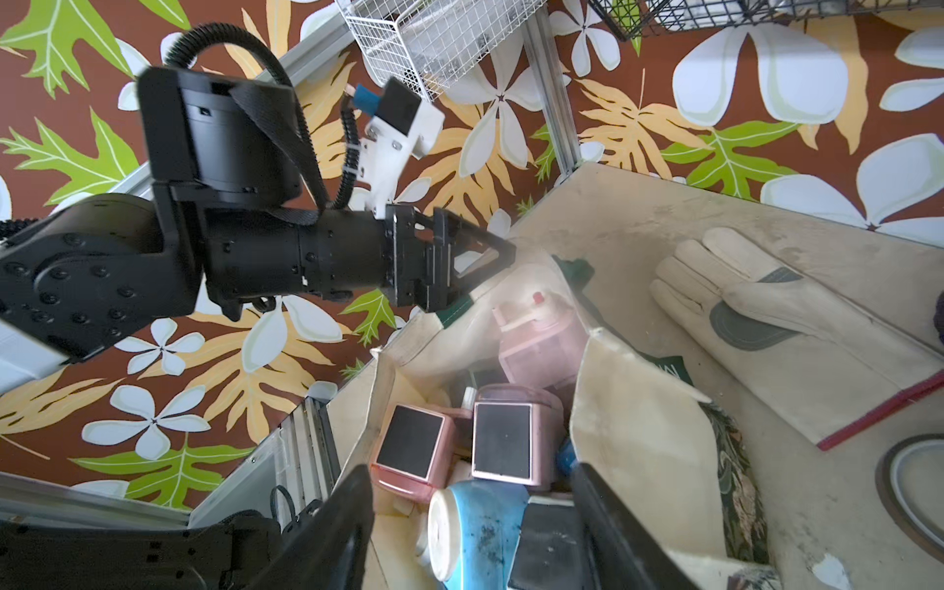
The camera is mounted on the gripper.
**if the hand moves 9 centimetres straight ahead, does it still fall short of the pink pencil sharpener seen at (414, 451)
True or false?**
True.

**left or right of the jaws: the pink pencil sharpener seen at (414, 451)
Tell me briefly.**
I'd say left.

